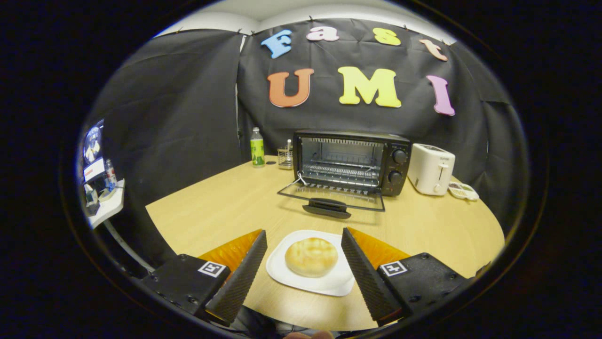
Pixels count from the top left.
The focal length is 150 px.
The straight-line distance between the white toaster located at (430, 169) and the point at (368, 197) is 9.5 inches.
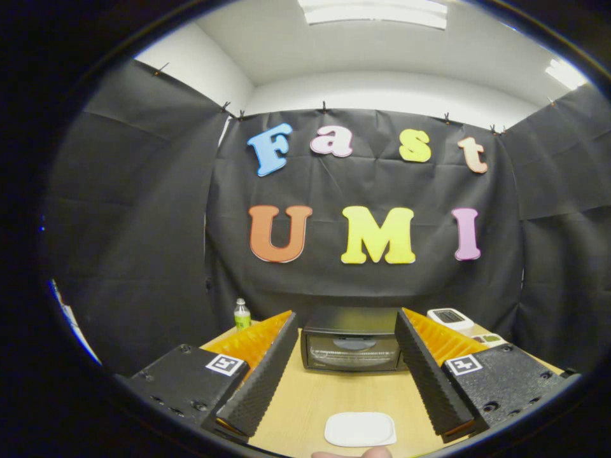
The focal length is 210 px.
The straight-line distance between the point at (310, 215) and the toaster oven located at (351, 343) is 26.4 inches.
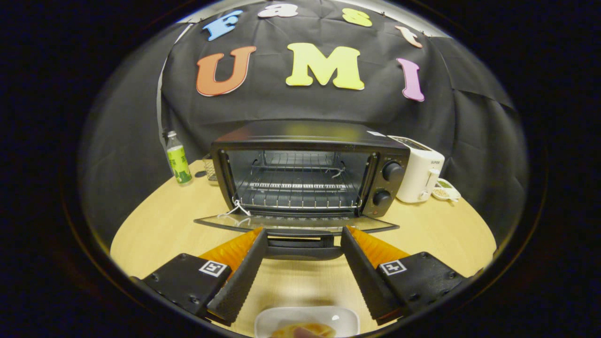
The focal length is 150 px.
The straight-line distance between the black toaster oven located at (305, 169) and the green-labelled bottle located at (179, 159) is 16.0 inches.
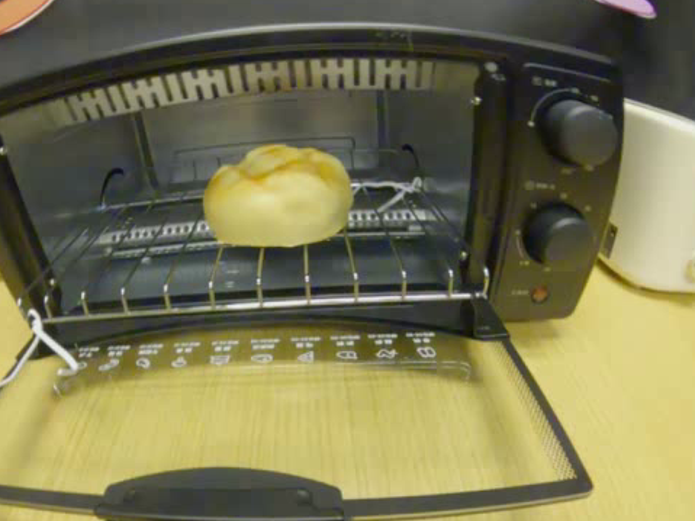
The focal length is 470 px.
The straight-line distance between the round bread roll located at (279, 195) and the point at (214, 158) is 8.6 inches.
